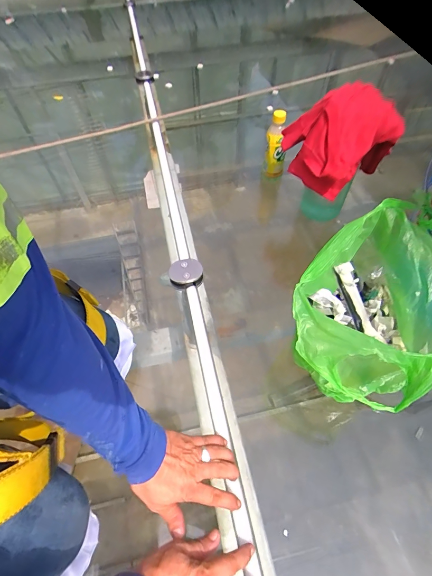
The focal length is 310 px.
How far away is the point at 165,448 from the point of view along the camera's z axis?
0.417 metres

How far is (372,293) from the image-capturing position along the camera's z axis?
570 millimetres

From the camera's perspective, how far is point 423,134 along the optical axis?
63.99 inches

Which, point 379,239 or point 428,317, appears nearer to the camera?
point 428,317

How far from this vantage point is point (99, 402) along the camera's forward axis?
1.045ft

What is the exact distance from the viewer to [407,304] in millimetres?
468

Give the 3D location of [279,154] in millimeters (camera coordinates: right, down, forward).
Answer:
(157, -331, 761)

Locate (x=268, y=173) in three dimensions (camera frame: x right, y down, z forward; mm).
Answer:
(151, -328, 880)

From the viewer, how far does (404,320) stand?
47.4cm

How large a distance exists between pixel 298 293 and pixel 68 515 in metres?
0.388

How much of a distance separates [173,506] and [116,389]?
0.203 meters

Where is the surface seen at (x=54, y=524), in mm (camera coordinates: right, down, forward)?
(-183, 268, 347)

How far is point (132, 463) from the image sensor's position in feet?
1.241

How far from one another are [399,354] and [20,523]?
43.7 centimetres

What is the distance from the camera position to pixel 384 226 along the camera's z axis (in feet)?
1.637

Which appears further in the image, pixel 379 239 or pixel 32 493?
pixel 379 239

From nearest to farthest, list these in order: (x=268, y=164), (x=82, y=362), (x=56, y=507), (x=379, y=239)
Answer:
(x=82, y=362)
(x=56, y=507)
(x=379, y=239)
(x=268, y=164)

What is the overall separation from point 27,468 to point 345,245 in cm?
48.1

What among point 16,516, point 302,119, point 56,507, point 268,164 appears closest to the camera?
point 16,516

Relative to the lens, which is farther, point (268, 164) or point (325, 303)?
point (268, 164)

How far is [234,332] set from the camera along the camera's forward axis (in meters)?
1.125

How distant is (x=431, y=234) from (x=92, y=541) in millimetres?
647

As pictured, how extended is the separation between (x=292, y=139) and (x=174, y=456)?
1.991 feet
